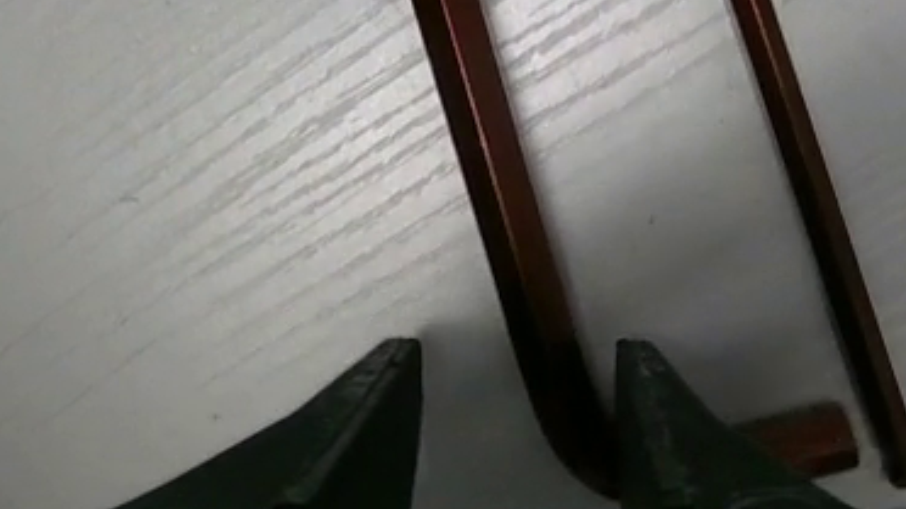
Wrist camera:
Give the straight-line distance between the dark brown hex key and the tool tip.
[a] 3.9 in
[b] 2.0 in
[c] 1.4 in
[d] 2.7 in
b
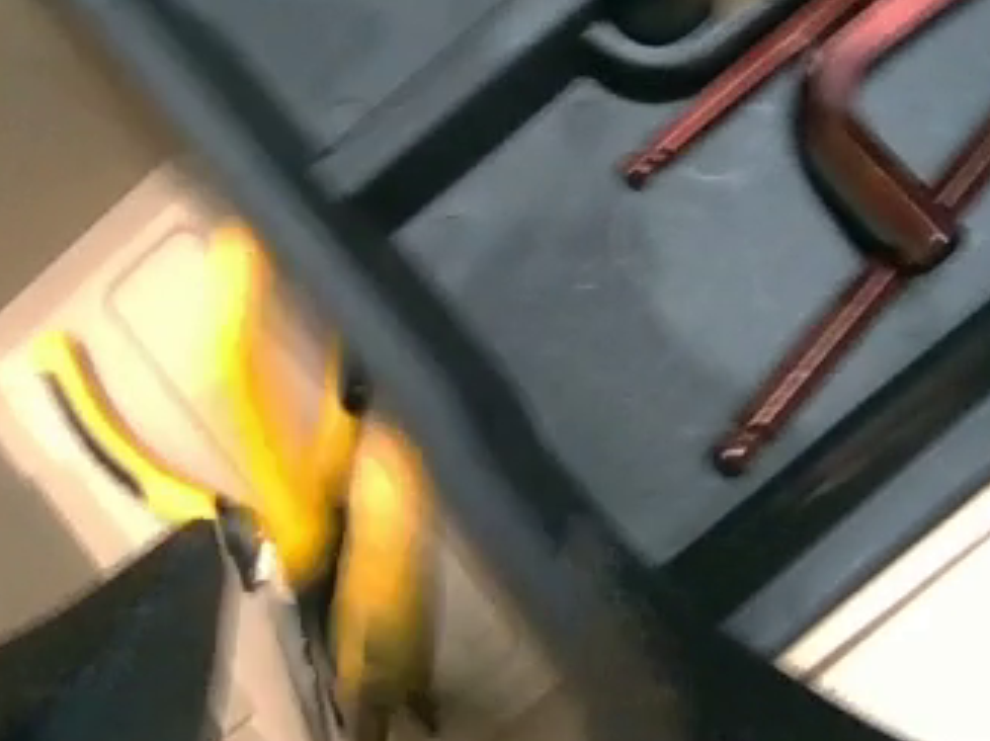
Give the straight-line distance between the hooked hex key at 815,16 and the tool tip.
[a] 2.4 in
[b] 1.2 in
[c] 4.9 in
c
